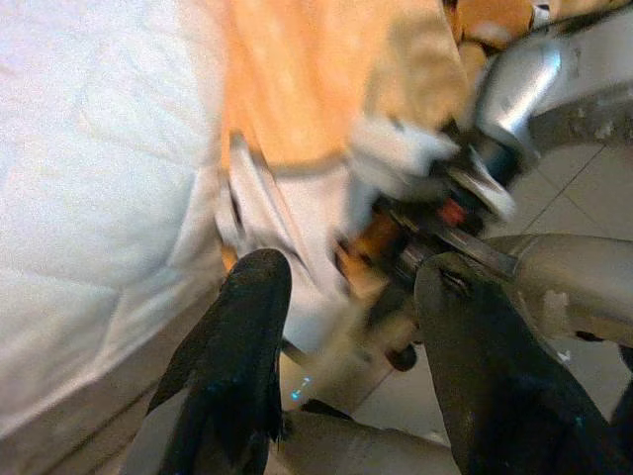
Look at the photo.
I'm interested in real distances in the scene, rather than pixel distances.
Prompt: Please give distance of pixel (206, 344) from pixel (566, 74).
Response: 24.1 cm

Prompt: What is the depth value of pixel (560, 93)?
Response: 21.9 cm

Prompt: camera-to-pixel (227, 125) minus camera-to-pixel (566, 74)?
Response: 10.6 cm

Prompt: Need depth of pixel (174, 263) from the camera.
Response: 34.2 cm

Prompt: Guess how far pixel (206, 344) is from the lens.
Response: 6.7 cm

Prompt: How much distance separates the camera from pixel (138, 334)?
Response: 34.8 cm

